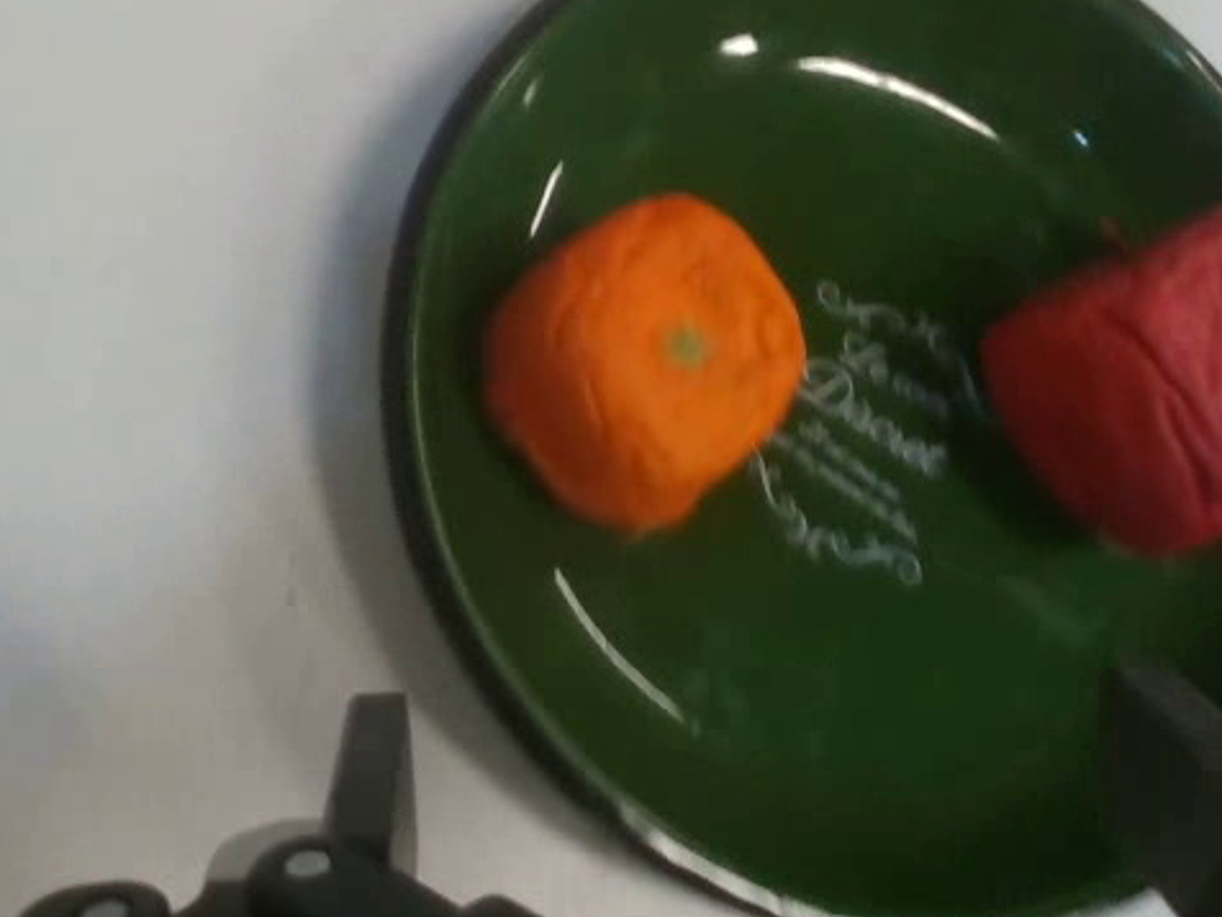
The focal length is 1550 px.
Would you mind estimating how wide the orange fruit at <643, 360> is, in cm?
6
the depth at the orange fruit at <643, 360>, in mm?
300
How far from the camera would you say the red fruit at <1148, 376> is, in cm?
31
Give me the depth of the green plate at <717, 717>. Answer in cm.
33
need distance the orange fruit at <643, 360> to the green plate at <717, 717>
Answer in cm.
8
